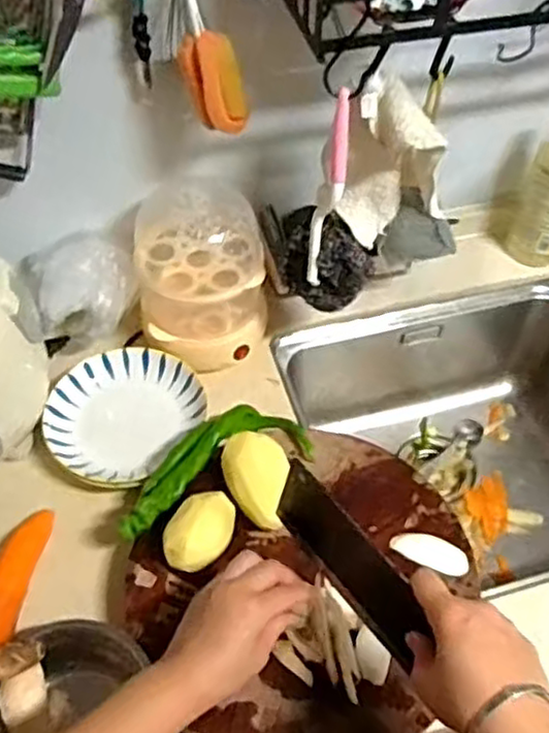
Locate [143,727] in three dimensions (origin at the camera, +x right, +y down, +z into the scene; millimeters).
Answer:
(-87, 240, 470)

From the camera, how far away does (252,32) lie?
31.38 inches

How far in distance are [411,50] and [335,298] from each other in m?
0.31

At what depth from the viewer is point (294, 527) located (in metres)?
0.61

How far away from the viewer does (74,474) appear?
729 mm

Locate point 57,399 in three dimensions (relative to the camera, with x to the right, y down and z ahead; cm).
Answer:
(-23.7, 3.6, 78.7)

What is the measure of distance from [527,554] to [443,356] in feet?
1.02

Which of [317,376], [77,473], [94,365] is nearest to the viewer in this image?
[77,473]

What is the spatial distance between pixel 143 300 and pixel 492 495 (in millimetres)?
532

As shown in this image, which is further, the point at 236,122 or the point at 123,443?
the point at 123,443

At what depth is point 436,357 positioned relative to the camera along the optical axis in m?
1.08

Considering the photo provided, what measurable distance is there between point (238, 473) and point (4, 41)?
43.8 centimetres

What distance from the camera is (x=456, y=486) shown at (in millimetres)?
1023

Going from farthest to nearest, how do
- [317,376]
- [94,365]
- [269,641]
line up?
[317,376]
[94,365]
[269,641]

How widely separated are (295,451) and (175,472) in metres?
0.12

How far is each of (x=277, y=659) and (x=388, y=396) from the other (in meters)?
0.53

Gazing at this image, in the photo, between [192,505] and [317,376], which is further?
[317,376]

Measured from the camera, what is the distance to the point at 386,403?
3.494ft

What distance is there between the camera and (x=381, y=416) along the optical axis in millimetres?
1058

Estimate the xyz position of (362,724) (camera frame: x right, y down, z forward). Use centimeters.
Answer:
(7.3, 29.4, 57.9)

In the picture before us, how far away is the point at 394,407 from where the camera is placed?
42.10 inches

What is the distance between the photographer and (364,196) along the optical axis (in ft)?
2.36
